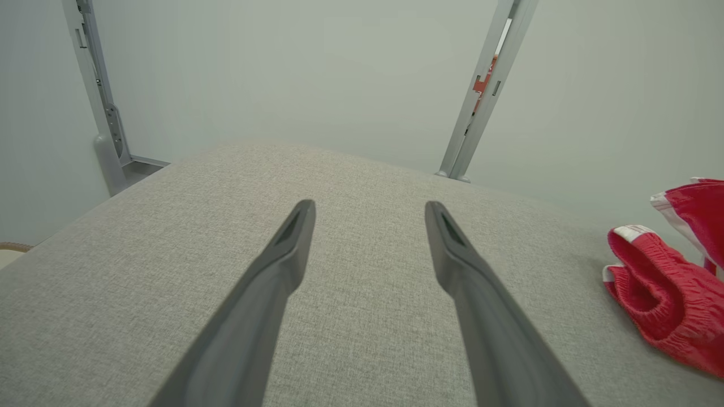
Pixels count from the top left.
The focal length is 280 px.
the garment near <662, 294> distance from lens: 211 mm
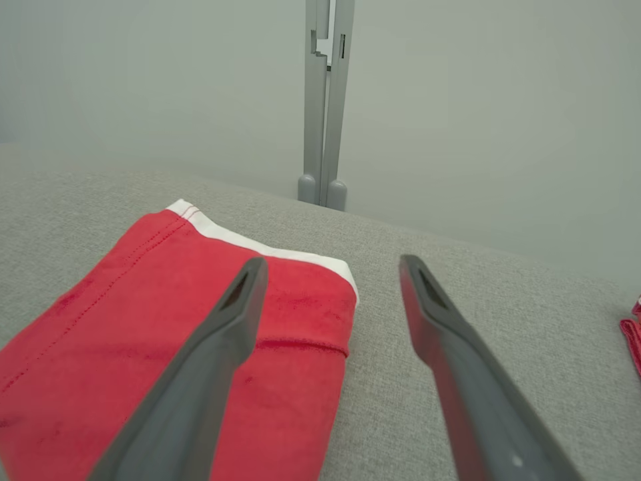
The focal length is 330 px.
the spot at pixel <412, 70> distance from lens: 524 mm
